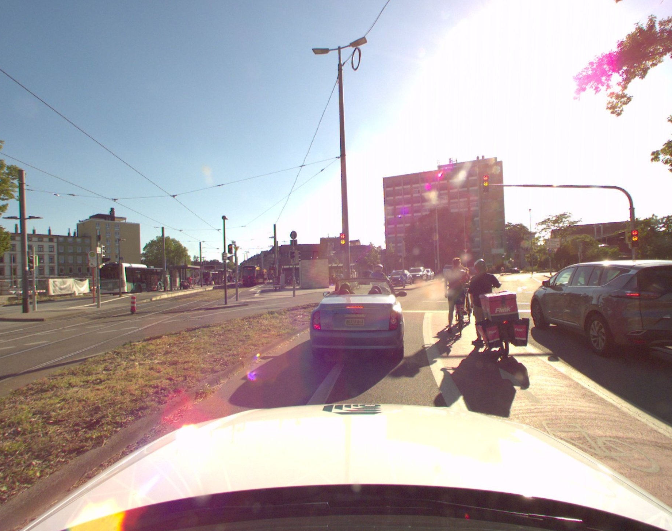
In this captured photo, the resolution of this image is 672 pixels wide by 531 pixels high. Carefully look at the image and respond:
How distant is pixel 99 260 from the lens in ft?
70.1

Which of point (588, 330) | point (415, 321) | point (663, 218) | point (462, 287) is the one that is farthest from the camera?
point (663, 218)

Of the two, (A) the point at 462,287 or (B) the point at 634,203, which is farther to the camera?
(B) the point at 634,203

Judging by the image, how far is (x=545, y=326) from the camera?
342 inches

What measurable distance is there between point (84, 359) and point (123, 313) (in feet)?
37.1

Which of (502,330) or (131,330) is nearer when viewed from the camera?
(502,330)

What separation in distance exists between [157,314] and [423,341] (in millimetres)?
12983

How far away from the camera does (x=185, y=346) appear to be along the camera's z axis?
7013mm

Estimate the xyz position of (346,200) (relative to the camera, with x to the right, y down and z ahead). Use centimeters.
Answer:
(51, -301, 1669)

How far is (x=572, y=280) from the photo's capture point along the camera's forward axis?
23.7ft

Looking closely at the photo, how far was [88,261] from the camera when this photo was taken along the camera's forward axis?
969 inches

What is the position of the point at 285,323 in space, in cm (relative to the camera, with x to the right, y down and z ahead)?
(-140, 158, 980)

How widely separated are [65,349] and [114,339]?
1.37 m

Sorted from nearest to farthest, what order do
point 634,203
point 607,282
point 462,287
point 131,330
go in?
point 607,282
point 462,287
point 131,330
point 634,203

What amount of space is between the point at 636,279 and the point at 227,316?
39.2ft

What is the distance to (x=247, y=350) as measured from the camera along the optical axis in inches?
253

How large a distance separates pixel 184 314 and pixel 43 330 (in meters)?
4.78

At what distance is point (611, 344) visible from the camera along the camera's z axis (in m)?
5.71

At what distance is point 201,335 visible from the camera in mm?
8190

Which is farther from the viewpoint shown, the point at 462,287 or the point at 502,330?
the point at 462,287

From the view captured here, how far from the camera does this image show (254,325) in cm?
927

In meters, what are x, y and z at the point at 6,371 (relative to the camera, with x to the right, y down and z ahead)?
(-5.80, 1.85, 6.40)

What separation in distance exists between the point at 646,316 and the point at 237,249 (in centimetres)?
2022
